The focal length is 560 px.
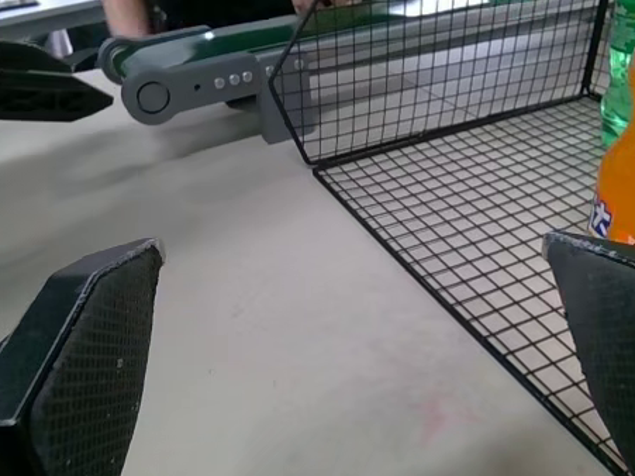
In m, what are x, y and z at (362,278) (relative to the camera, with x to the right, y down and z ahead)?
(0.023, 0.021, 0.290)

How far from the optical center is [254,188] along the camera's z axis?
1.240 feet

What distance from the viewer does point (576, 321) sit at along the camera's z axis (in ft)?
0.30

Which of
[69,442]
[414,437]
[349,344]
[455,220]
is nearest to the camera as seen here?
[69,442]

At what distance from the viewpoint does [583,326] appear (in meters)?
0.09

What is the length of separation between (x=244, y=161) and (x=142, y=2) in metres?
0.61

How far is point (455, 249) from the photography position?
30.3cm

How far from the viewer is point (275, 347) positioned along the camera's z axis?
25.4 centimetres

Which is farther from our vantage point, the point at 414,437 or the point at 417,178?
the point at 417,178

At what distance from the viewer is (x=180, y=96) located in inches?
14.97

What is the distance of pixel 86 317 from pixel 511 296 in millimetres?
239

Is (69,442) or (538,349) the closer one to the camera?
(69,442)

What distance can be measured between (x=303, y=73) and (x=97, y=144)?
18.5 centimetres

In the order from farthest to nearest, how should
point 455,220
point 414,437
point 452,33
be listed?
point 452,33, point 455,220, point 414,437

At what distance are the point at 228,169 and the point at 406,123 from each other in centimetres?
14.4

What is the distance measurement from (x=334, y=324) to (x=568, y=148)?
9.37 inches

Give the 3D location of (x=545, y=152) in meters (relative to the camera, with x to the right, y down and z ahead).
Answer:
(0.161, -0.060, 0.389)

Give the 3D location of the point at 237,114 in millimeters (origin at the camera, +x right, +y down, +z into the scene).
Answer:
(-70, -108, 482)

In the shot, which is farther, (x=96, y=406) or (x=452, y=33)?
(x=452, y=33)

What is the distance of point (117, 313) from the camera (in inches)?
3.09

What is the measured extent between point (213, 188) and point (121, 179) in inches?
2.97

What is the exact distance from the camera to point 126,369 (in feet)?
0.26

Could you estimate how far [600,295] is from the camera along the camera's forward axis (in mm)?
85
